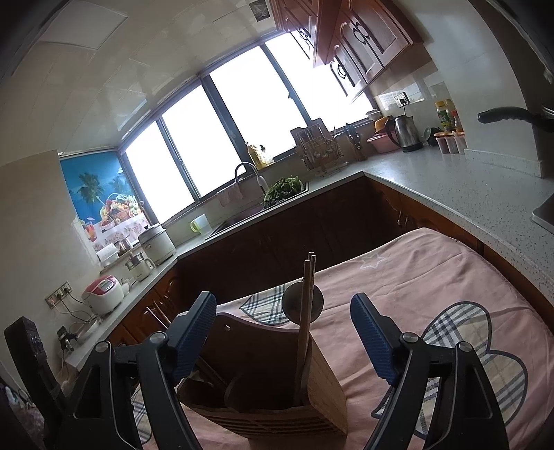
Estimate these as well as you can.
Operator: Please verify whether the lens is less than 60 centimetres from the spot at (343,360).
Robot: Yes
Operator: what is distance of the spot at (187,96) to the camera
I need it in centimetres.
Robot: 169.8
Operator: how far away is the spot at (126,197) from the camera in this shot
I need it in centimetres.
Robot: 190.7
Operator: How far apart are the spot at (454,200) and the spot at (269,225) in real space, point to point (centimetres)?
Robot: 105.2
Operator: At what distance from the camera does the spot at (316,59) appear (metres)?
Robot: 1.193
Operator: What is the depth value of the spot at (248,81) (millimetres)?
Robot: 1618
